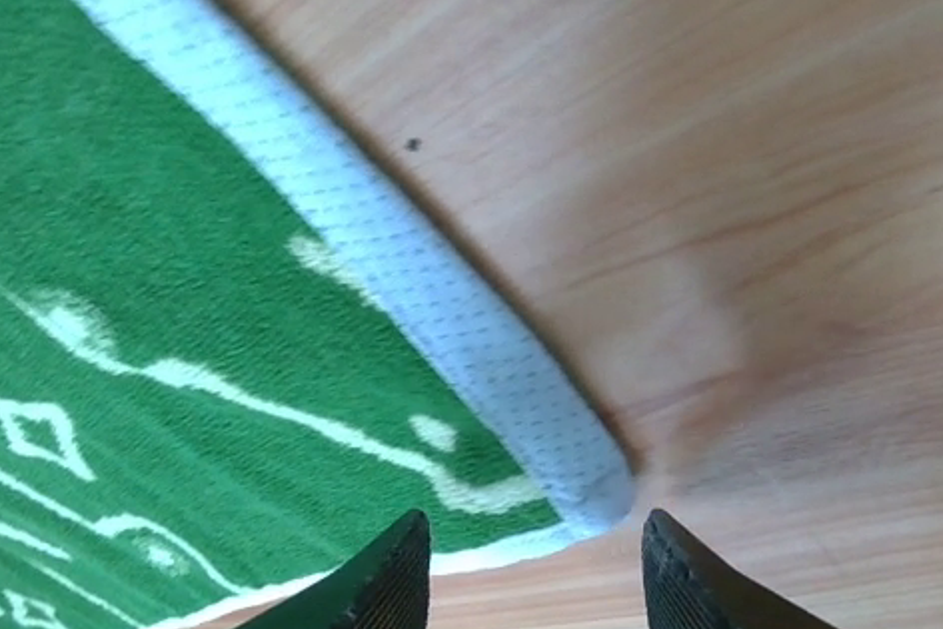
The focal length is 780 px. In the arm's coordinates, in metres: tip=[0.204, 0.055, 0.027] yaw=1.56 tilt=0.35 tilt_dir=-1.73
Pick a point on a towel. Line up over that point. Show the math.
Towel: at (112, 312)
Going straight down, the gripper lands at: (551, 502)
Error right in the image ≈ -0.100 m
Error up in the image ≈ 0.021 m
Image right, in the arm's axes = (cos(yaw), sin(yaw)) = (cos(1.56), sin(1.56)) = (0.011, 1.000)
Image up, in the arm's axes = (-sin(yaw), cos(yaw)) = (-1.000, 0.011)
Move = error right · image right + error up · image up = -0.100 · (0.011, 1.000) + 0.021 · (-1.000, 0.011) = (-0.022, -0.100) m
Goal = tip + move = (0.204, 0.055) + (-0.022, -0.100) = (0.182, -0.045) m
Length of the move = √((-0.022)² + (-0.100)²) = 0.102 m
Lined up to begin with (within 0.02 m)? 0.102 ≥ 0.02, so no
